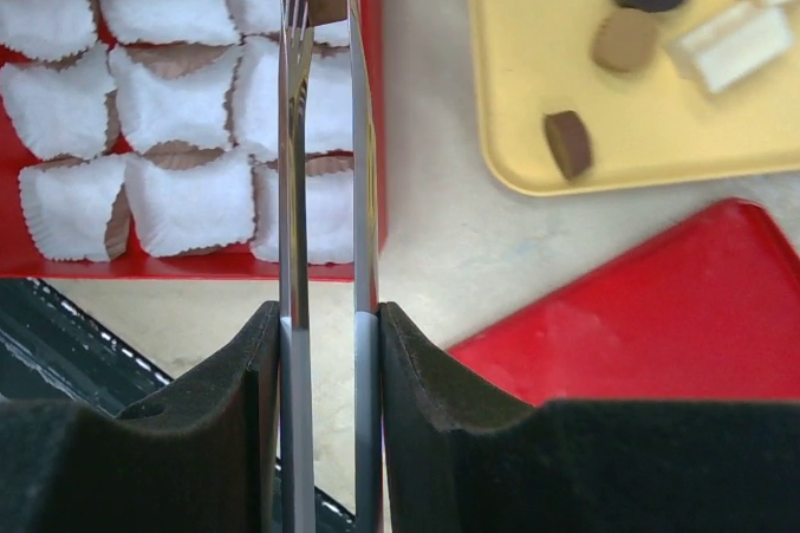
In this image, is the light brown chunk at (624, 45) narrower than 0.01 meters? Answer yes or no.
No
Tell me how far into the scene the light brown chunk at (624, 45) sits, measured from the camera. Use meters.
Approx. 0.251 meters
